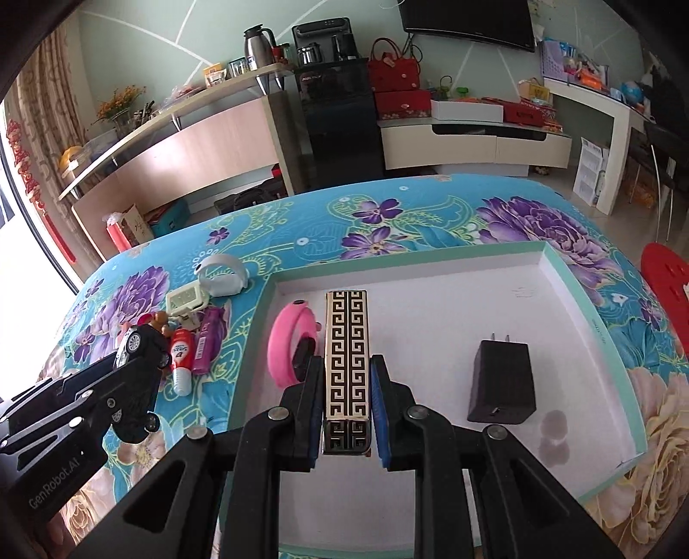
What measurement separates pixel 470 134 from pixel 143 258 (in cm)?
146.5

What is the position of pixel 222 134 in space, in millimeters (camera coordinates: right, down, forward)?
(-645, -863, 1113)

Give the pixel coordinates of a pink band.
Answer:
[284, 344]

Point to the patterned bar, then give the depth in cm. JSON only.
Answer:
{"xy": [347, 344], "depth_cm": 11.5}

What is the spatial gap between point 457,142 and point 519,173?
0.534 meters

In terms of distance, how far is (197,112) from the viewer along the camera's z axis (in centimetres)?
112.8

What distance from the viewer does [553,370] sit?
0.502 feet

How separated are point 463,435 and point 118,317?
45.5cm

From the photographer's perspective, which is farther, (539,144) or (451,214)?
(539,144)

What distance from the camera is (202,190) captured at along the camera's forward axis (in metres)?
1.506

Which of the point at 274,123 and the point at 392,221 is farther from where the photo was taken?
the point at 274,123

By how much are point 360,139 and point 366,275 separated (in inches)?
43.11

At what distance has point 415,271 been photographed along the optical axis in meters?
0.244

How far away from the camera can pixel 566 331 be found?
0.171m

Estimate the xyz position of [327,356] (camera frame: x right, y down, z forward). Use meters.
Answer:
(-0.007, 0.026, 0.113)

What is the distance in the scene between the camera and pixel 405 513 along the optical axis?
11.7 cm

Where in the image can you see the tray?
(594,327)

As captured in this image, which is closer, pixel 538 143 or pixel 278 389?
pixel 278 389

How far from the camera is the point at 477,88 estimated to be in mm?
1110

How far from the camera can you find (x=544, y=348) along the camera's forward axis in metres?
0.168
